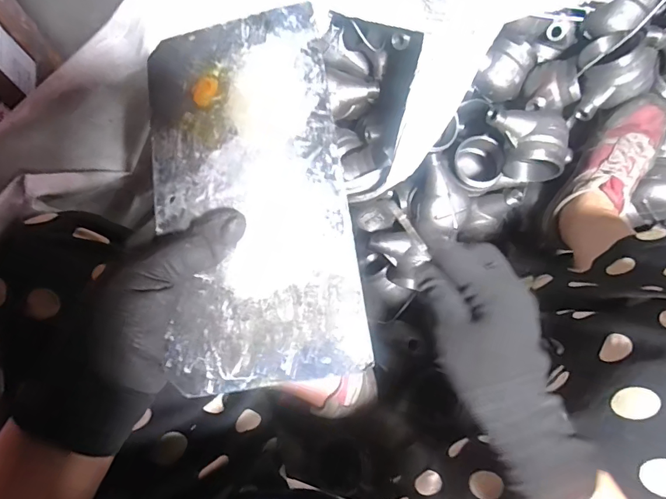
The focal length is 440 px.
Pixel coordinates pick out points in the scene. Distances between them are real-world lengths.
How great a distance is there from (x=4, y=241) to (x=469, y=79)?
0.512 metres

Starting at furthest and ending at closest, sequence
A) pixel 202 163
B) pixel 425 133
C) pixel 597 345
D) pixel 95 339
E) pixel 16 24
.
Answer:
pixel 16 24 → pixel 425 133 → pixel 597 345 → pixel 202 163 → pixel 95 339

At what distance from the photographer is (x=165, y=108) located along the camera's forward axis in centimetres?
28.7

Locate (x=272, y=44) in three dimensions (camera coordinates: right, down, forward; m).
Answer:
(-0.040, -0.133, 0.283)

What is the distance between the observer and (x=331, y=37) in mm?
704

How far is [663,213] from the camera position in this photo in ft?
2.131

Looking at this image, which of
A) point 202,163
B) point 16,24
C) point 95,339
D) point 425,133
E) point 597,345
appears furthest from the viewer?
point 16,24

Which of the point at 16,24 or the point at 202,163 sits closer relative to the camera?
the point at 202,163

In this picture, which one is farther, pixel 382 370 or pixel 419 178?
pixel 419 178

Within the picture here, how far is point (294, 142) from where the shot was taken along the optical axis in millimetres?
265

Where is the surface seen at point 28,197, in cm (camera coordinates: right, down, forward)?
(-27.8, -4.7, 39.1)

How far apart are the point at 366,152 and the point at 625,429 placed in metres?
0.482

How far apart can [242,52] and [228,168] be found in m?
0.082

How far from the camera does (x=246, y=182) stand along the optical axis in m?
0.263

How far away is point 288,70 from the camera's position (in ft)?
0.909

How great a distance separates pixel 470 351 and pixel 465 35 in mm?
398

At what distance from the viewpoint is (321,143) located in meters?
0.262

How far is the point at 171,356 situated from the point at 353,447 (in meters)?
0.428

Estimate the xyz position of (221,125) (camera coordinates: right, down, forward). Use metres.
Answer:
(-0.071, -0.079, 0.277)

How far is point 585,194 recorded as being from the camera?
58.9 cm

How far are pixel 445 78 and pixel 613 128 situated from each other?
254 mm

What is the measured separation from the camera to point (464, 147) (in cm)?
68.6
